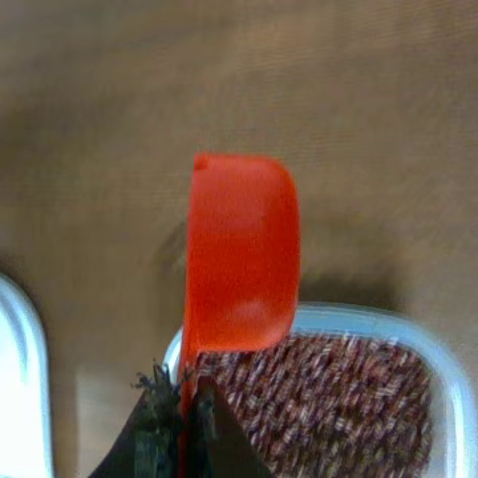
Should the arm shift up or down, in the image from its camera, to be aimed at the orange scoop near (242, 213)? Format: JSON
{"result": "up"}
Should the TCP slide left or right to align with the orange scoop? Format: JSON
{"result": "right"}
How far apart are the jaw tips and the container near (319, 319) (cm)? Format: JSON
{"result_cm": 15.1}
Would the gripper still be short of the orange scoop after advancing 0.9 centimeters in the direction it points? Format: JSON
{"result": true}
